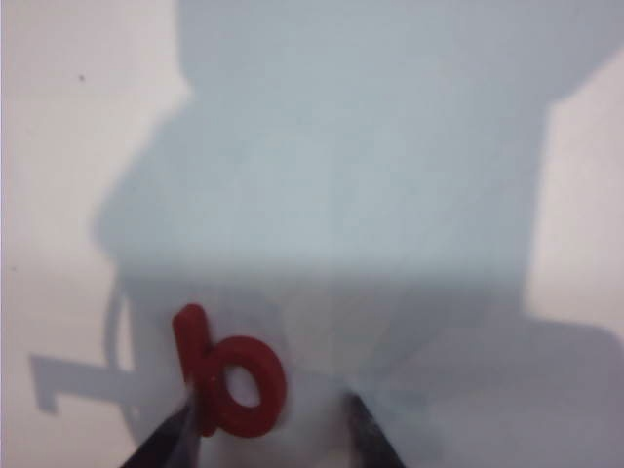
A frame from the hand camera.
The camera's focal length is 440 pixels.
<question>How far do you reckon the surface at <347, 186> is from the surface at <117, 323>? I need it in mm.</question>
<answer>About 64mm apart.</answer>
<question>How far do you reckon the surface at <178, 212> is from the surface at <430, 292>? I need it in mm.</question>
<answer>About 54mm apart.</answer>
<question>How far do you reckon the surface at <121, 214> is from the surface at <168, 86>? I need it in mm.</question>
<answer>About 30mm apart.</answer>
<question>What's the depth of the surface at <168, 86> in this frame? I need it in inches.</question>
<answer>Around 3.4in.</answer>
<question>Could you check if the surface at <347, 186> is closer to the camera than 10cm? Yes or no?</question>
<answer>yes</answer>
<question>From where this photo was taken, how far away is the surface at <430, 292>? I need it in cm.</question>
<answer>Approximately 8.7cm.</answer>
